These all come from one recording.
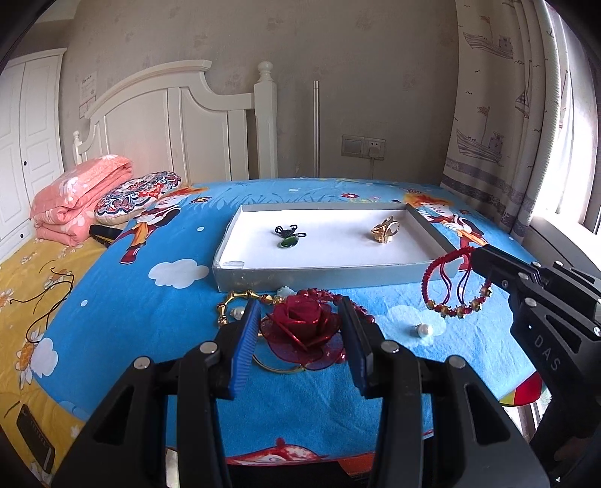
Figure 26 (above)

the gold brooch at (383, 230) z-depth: 31 cm
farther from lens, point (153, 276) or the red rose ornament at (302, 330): Point (153, 276)
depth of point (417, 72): 63 cm
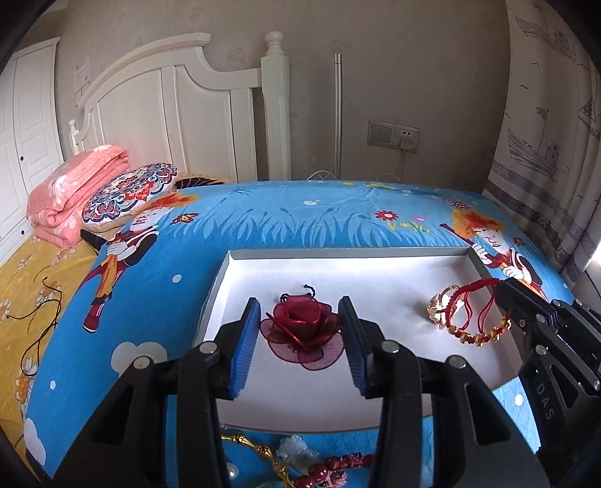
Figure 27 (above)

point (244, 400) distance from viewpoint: 14 cm
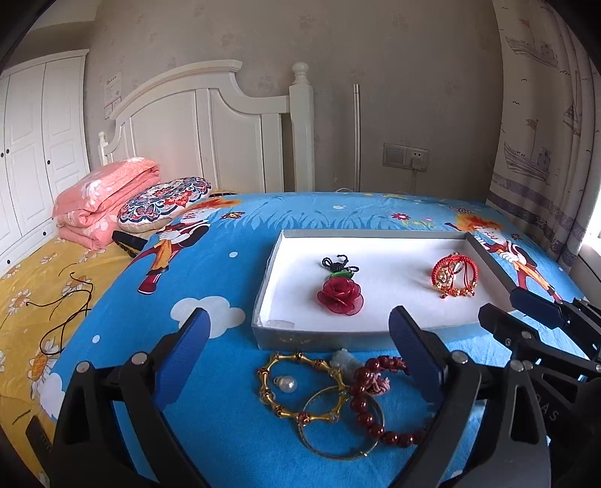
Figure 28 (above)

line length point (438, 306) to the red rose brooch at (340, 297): 11 cm
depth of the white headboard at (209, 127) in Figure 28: 85 cm
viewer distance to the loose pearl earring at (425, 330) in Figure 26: 18 cm
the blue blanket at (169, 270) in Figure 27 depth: 26 cm
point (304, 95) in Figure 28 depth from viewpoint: 68 cm
